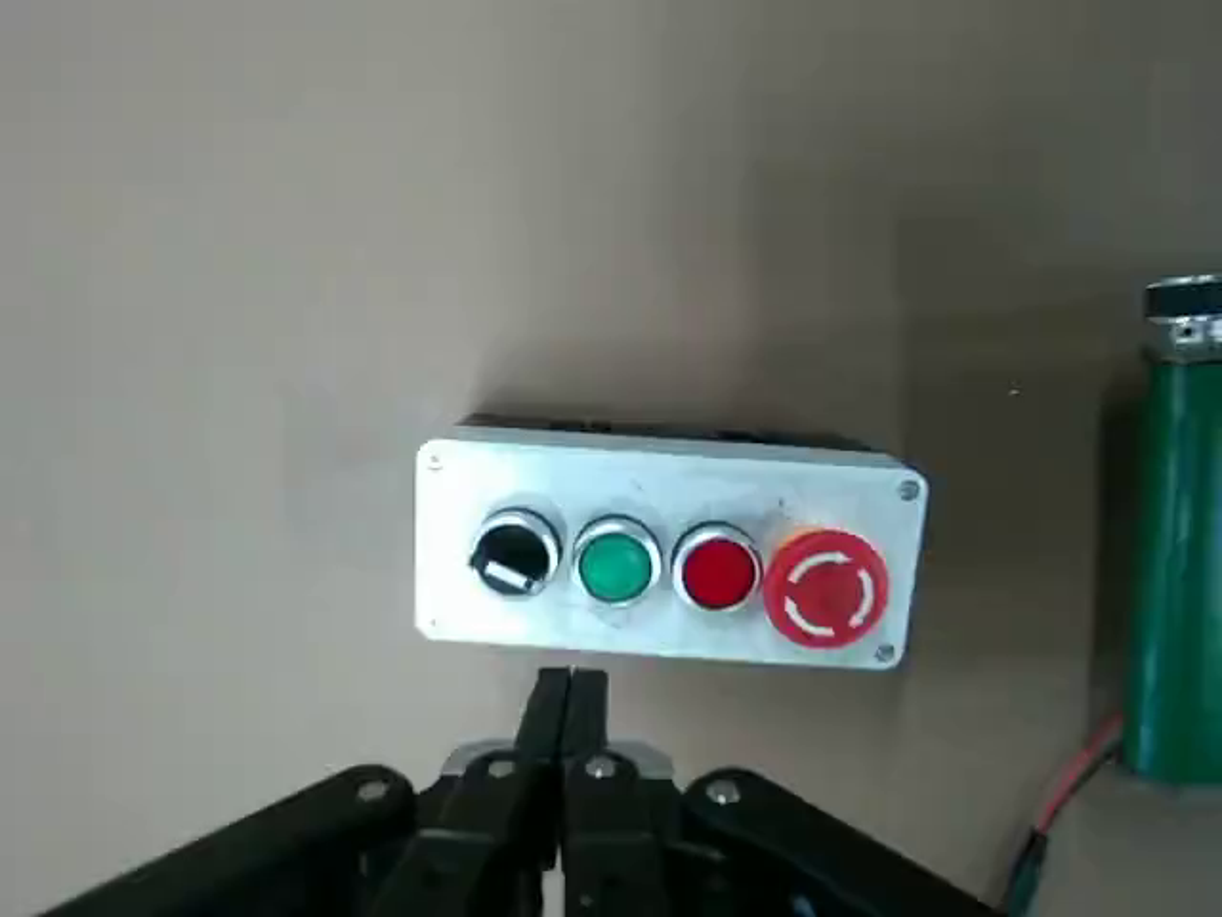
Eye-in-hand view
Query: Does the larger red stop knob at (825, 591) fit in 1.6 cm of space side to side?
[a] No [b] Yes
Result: a
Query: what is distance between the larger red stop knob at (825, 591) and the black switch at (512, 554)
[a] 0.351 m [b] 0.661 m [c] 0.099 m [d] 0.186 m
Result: c
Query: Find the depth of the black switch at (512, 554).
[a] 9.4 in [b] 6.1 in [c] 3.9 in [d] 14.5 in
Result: a
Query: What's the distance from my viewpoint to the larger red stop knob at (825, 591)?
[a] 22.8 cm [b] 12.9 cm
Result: a
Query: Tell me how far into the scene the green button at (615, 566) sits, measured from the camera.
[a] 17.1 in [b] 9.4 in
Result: b
